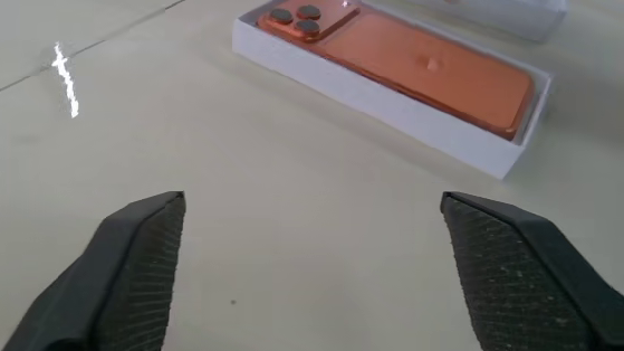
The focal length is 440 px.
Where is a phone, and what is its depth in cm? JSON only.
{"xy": [420, 64], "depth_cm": 25.7}
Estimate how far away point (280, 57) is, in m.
0.264
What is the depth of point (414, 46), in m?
0.272
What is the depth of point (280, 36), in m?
0.265
